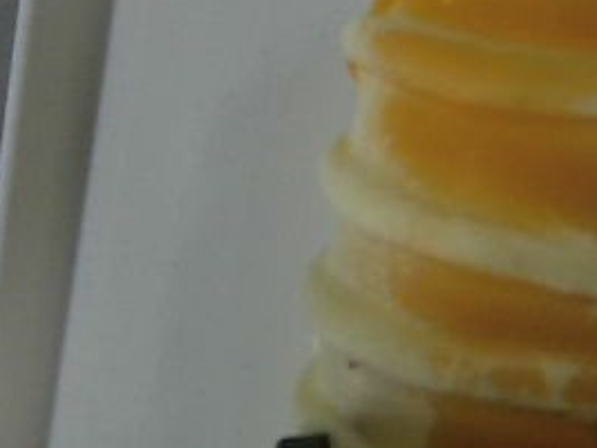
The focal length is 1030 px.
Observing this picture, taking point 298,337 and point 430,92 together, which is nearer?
point 430,92

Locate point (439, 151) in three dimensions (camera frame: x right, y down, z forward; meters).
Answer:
(0.017, -0.009, 0.126)

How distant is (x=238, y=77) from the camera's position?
0.562ft

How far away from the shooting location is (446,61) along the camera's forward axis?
4.89 inches

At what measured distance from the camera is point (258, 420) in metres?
0.191

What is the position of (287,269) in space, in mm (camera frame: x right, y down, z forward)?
(-2, 8, 180)

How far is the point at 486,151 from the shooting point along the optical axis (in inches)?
4.84

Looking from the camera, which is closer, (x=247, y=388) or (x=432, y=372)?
(x=432, y=372)

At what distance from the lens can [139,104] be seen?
17.6 cm

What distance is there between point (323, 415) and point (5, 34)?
0.087 meters

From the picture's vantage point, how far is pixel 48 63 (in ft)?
0.570

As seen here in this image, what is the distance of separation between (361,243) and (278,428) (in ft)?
0.218

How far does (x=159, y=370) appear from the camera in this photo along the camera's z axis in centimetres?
19.2

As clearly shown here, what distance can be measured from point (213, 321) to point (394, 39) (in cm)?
7.5

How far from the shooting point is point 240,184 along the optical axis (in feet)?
0.582

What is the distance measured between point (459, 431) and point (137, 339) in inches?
3.12

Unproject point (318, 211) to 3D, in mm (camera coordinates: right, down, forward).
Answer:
(3, -2, 176)

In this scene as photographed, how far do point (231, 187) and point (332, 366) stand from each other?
0.049 meters

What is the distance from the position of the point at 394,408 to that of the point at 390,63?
4.3cm

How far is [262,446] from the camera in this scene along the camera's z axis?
0.192 meters
